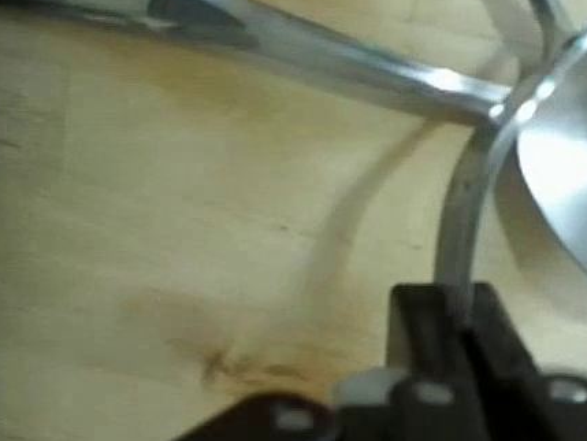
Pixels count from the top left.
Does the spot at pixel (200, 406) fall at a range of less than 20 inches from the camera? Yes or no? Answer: yes
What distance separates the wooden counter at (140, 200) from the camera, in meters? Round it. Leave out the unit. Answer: 0.22
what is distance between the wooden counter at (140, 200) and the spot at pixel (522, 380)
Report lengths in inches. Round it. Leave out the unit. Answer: 4
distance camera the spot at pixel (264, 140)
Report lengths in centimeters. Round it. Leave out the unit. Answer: 22
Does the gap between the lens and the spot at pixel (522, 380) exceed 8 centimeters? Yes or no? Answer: yes
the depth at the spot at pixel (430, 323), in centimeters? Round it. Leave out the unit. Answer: 15
